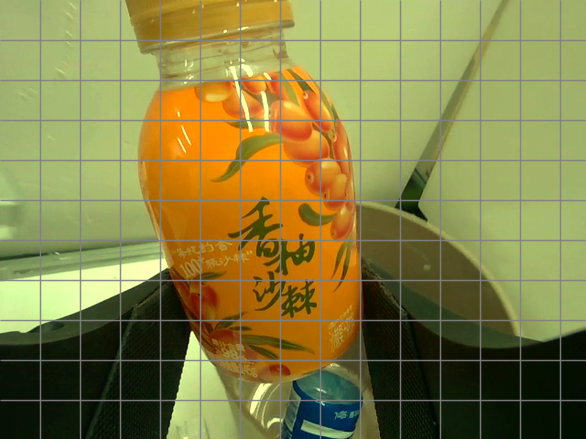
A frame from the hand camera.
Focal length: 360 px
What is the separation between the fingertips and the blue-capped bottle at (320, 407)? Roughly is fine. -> 0.20 m
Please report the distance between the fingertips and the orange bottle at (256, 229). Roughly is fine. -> 0.06 m
